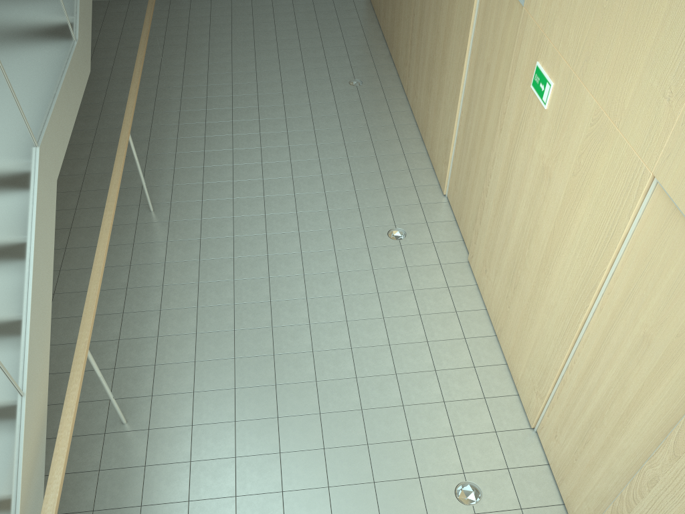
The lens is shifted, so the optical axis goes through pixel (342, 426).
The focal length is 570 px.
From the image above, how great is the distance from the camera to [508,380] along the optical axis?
4541mm

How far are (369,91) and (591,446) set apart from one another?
237 inches

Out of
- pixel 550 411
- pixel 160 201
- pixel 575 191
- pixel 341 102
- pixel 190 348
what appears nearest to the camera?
pixel 575 191

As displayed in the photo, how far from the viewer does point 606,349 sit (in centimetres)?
318

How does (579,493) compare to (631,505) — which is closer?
(631,505)

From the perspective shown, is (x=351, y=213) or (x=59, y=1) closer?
(x=59, y=1)

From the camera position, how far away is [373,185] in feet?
20.0

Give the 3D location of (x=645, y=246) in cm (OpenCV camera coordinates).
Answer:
(146, -87, 275)

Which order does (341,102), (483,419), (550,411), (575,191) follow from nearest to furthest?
1. (575,191)
2. (550,411)
3. (483,419)
4. (341,102)

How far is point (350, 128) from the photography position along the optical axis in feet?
22.3

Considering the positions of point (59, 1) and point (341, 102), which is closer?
point (59, 1)

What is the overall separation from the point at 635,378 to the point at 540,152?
5.63 feet

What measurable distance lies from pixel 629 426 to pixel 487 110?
303cm

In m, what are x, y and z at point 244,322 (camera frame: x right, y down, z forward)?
(-0.85, -0.91, 4.92)

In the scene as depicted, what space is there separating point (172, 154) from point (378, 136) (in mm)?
2400

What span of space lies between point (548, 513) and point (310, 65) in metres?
7.00

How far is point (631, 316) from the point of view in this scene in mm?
2910

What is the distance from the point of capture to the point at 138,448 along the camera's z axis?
13.7 feet

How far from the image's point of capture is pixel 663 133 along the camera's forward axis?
249cm

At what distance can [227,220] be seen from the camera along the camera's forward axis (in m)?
5.76

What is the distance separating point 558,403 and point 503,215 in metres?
1.60

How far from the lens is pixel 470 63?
490 cm

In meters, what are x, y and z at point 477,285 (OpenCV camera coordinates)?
(1.23, -1.29, 5.17)
